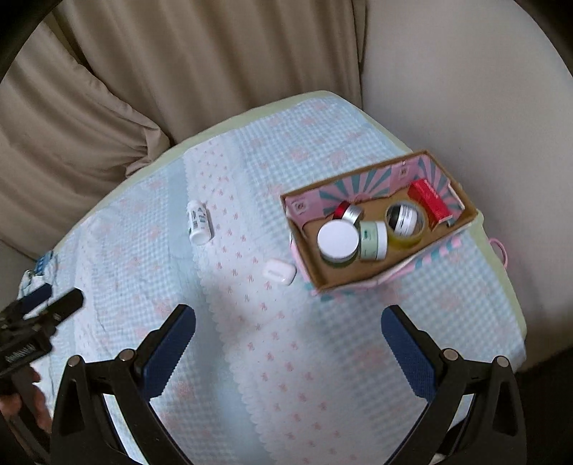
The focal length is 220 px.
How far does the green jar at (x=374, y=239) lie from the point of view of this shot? Approx. 33.0 centimetres.
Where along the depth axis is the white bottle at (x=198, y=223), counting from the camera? Approx. 45.5 centimetres.
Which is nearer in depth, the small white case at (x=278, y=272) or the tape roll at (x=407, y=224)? The tape roll.
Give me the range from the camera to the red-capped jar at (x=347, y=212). Approx. 37.5 centimetres.
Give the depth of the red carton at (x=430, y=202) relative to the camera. Approx. 35.4 centimetres.
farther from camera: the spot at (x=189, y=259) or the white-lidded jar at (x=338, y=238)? The spot at (x=189, y=259).
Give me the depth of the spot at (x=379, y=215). Approx. 41.1 centimetres.
